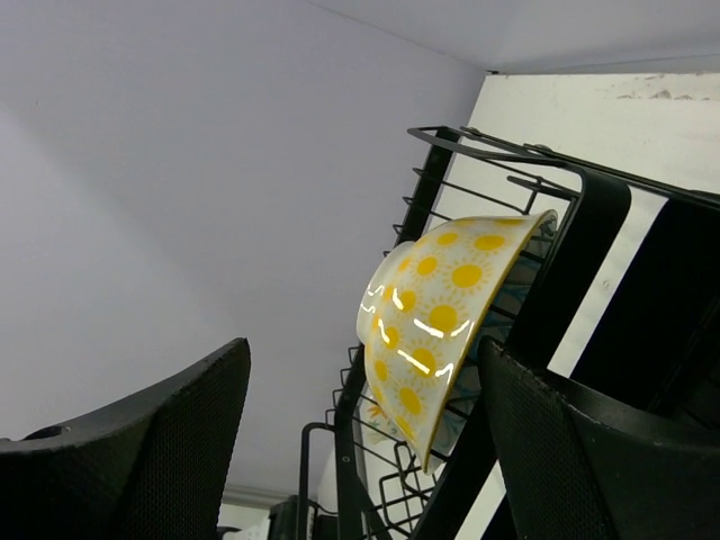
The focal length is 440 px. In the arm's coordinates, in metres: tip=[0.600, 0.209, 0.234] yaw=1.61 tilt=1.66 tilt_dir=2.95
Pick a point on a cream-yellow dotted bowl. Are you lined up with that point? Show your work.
Cream-yellow dotted bowl: at (431, 293)
Going straight down, the gripper lands at: (399, 339)
Gap right in the picture ≈ 0.017 m
Gap up in the picture ≈ 0.007 m
Picture right, in the arm's axes = (cos(yaw), sin(yaw)) = (cos(1.61), sin(1.61)) = (-0.039, 0.999)
Picture up, in the arm's axes = (-sin(yaw), cos(yaw)) = (-0.999, -0.039)
Move = gap right · picture right + gap up · picture up = 0.017 · (-0.039, 0.999) + 0.007 · (-0.999, -0.039) = (-0.008, 0.017) m
New position = tip + move = (0.600, 0.209) + (-0.008, 0.017) = (0.592, 0.226) m
Length of the move = √((-0.008)² + 0.017²) = 0.019 m
Lined up (within 0.02 m)? 0.019 < 0.02, so yes
